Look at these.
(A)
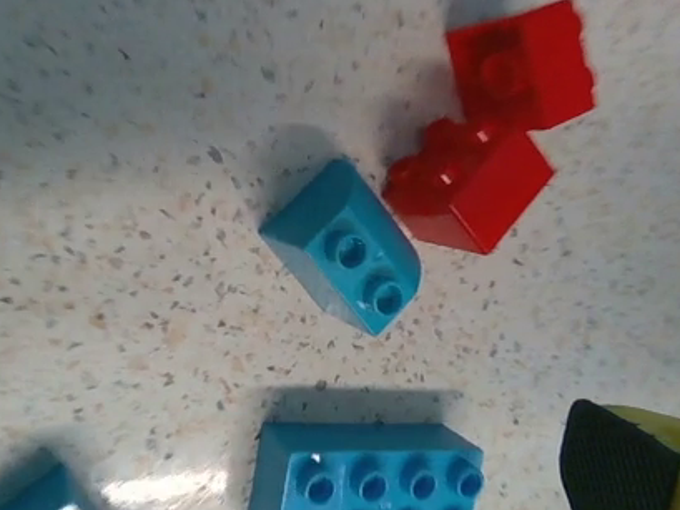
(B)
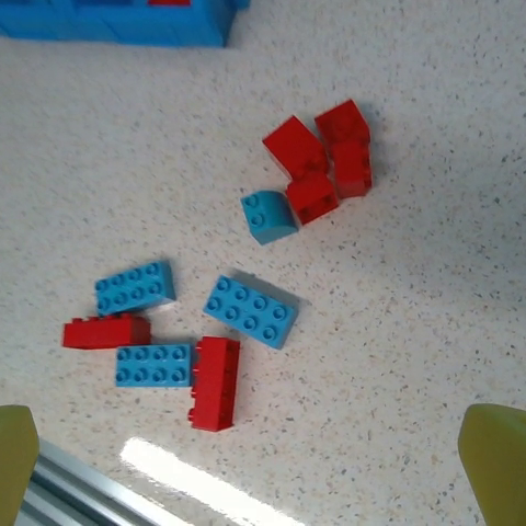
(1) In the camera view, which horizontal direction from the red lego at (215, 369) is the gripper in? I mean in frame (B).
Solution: Right.
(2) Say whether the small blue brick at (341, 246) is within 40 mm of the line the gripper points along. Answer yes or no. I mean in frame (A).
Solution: Yes.
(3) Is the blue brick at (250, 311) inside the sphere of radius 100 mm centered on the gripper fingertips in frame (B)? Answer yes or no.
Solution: No.
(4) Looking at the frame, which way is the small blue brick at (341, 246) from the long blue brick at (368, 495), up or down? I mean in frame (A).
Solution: Up.
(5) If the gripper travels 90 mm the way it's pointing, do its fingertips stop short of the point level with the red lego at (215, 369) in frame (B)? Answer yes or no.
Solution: Yes.
